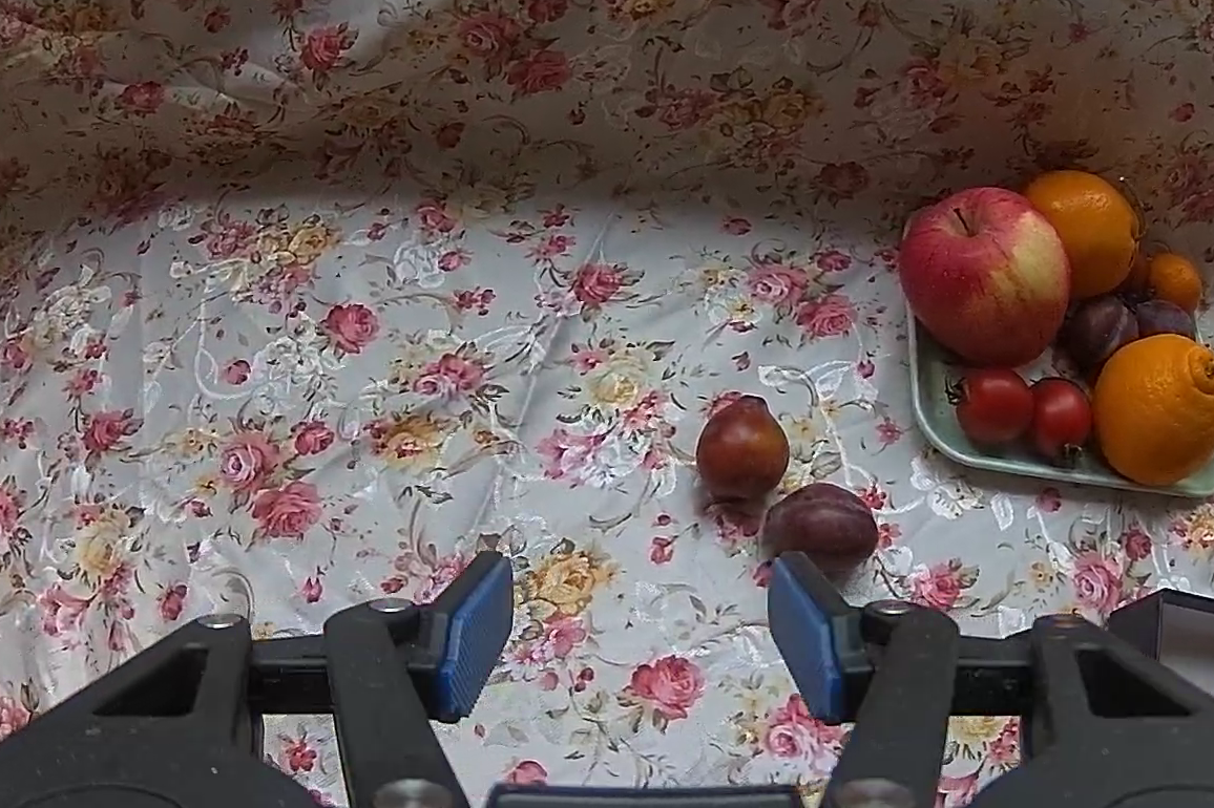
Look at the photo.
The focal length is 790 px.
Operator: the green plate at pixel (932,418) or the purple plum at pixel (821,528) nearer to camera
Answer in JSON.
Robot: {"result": "purple plum"}
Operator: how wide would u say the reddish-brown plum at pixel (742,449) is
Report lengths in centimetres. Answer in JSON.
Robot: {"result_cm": 3.6}
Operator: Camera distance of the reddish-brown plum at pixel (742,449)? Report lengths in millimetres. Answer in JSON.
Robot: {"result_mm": 288}
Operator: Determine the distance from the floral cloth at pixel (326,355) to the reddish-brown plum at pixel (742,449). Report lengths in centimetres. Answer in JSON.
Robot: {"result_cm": 18.3}
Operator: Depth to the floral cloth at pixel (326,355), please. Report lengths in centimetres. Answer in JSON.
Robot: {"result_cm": 32.3}
